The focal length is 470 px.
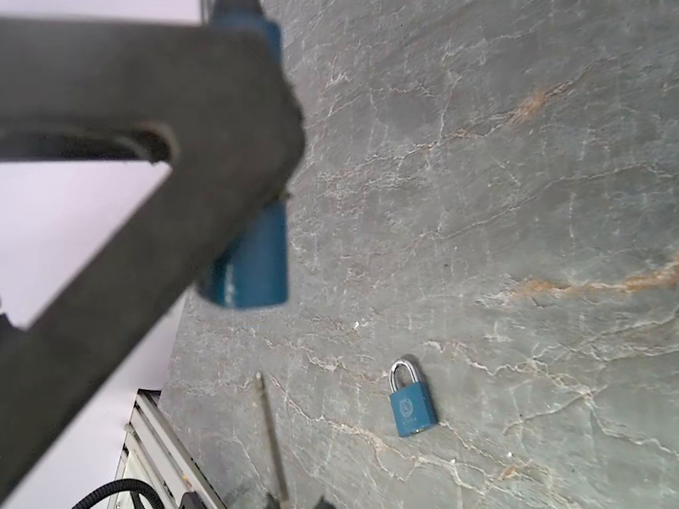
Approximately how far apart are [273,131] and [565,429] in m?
0.226

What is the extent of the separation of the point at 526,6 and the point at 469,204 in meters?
0.116

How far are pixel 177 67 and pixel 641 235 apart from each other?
232 millimetres

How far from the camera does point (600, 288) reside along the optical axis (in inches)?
9.13

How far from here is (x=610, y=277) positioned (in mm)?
231

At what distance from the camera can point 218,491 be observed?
43.7cm

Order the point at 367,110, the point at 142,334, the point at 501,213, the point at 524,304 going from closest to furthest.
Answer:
the point at 142,334
the point at 524,304
the point at 501,213
the point at 367,110

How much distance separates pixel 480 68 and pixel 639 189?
12.9 cm

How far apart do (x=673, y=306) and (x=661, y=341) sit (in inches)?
0.56

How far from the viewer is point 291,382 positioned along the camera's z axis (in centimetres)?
38.9

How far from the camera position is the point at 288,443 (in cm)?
37.6

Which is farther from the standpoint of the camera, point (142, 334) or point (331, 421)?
point (331, 421)

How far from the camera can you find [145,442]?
0.590 m

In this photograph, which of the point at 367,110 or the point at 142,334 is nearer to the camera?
the point at 142,334

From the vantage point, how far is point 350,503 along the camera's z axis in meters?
0.314

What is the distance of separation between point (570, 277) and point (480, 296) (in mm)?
49

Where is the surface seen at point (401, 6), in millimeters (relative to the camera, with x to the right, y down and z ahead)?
(47, -188, 391)

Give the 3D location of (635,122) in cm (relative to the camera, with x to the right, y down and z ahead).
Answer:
(13.8, -5.8, 23.8)

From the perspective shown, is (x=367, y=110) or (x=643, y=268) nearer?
(x=643, y=268)

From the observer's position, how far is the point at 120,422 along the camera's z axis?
25.34 inches

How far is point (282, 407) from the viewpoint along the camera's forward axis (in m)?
0.392

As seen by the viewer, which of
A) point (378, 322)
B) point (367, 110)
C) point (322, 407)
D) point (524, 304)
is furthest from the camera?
point (367, 110)

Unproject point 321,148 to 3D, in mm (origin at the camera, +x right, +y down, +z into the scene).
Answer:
(-18, -91, 432)
